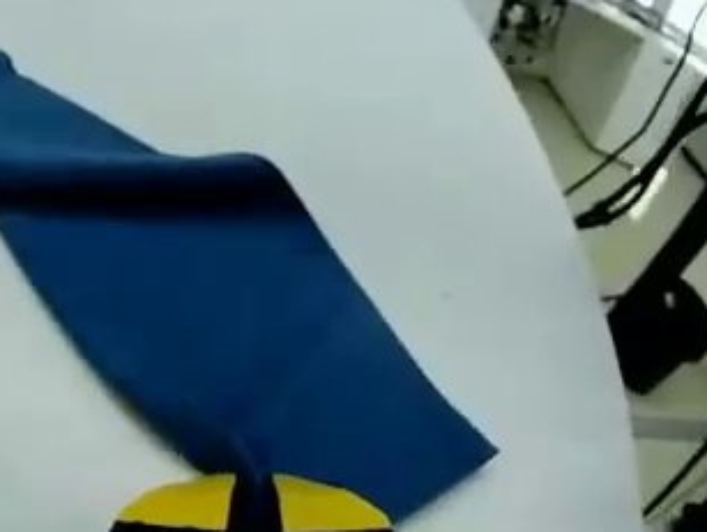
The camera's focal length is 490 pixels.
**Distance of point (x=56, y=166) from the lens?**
Approximately 163mm

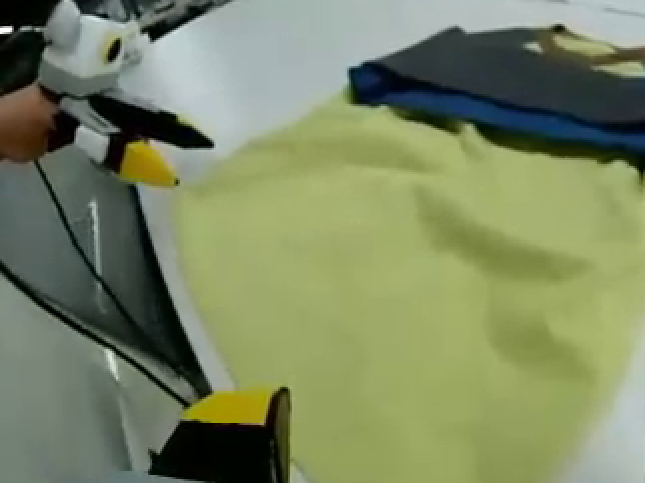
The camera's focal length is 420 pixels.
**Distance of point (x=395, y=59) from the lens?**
Approximately 374mm

